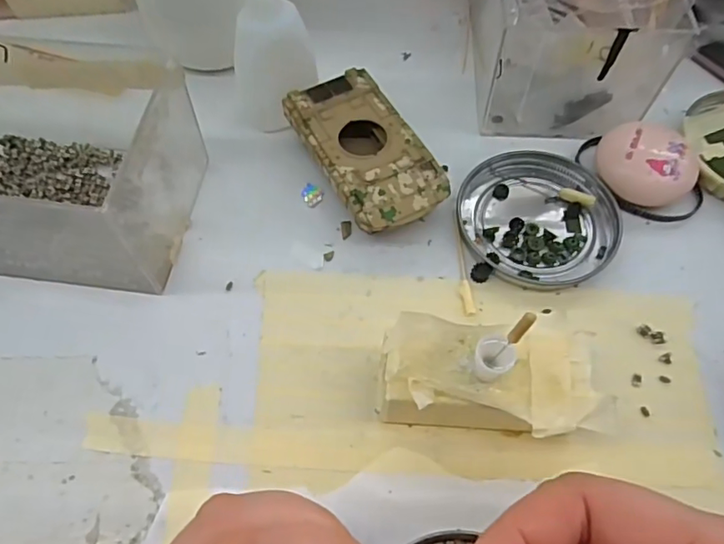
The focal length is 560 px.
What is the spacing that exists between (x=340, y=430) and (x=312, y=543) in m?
0.101

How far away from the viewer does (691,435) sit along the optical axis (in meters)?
0.233

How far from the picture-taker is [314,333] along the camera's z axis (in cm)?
25.3

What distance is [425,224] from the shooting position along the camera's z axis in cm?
28.5

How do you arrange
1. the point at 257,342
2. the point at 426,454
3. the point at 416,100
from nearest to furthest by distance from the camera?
the point at 426,454 < the point at 257,342 < the point at 416,100

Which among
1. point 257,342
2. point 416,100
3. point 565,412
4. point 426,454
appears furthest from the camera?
point 416,100

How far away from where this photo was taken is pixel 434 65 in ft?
1.135

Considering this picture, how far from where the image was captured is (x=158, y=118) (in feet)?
0.774

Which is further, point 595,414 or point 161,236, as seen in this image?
point 161,236

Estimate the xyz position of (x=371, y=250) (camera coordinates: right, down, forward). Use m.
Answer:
(0.005, -0.011, 0.280)

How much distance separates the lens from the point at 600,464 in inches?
8.88

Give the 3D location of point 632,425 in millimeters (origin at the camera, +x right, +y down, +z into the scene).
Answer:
(114, 64, 234)

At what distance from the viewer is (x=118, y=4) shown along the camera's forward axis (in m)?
0.361

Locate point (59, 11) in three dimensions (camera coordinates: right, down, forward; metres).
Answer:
(-0.198, -0.171, 0.364)

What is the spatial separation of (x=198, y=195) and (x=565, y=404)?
0.673 feet

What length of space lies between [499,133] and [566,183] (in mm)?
48

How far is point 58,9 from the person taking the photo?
1.192 ft

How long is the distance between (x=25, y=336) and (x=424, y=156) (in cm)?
20.8

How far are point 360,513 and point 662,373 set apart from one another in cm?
14.5

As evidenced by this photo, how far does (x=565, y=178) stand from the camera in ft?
0.977

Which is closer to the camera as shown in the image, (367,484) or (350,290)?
(367,484)

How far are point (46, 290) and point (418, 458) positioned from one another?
0.191 metres

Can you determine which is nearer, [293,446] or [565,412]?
[565,412]
